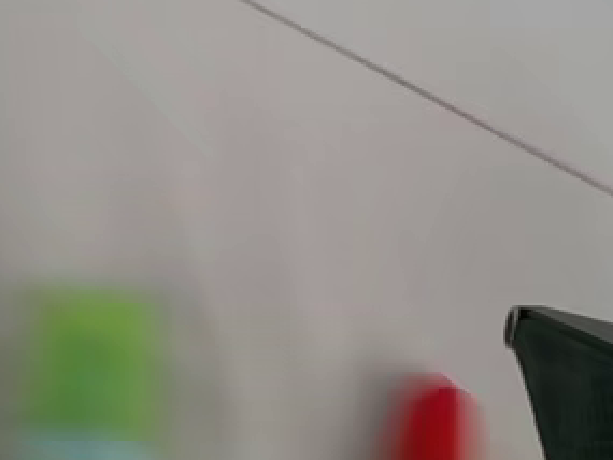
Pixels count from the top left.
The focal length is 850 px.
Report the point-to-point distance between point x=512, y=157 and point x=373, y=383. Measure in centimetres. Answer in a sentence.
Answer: I'd say 10.6 centimeters.
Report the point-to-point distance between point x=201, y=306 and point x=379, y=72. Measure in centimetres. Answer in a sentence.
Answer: I'd say 12.6 centimeters.
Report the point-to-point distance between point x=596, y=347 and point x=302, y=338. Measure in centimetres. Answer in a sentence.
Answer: I'd say 13.6 centimeters.
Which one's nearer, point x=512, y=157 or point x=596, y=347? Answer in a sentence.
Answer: The closer one is point x=596, y=347.
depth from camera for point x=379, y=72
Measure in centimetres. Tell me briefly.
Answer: 30.6 centimeters.
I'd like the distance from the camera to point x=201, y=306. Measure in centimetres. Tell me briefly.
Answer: Approximately 21.8 centimeters.
